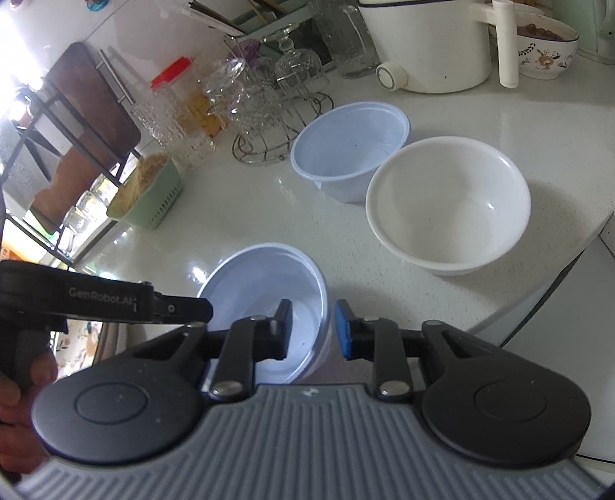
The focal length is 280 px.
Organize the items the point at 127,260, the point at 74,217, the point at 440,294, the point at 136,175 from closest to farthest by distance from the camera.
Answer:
the point at 440,294 < the point at 136,175 < the point at 127,260 < the point at 74,217

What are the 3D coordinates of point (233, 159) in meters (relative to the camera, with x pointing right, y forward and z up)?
(-0.118, 0.416, 0.116)

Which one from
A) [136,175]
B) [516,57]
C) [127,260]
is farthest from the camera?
[127,260]

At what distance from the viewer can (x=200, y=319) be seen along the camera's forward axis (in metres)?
0.173

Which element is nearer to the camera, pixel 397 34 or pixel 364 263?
pixel 364 263

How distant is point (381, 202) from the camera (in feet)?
0.676

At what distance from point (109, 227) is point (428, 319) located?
618mm

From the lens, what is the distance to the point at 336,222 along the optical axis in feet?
0.877

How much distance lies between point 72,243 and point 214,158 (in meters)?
0.479

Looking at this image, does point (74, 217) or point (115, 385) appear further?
point (74, 217)

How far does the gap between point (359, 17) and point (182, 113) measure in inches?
12.61

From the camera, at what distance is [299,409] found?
1.94 inches

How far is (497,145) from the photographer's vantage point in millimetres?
235

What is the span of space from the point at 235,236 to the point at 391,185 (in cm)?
18.7

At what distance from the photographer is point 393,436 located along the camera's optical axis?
0.132ft

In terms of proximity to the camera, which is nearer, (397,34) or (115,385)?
(115,385)

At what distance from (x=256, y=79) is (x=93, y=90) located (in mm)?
414

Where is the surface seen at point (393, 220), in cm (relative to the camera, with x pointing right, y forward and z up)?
(6.3, 21.0, 1.1)

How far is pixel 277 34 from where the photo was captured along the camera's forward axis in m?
0.322

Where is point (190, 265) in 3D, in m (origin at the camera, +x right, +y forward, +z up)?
(-0.146, 0.323, -0.037)

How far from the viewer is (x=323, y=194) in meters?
0.296

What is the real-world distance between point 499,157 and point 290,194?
219 millimetres

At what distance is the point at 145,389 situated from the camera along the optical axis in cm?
4.8
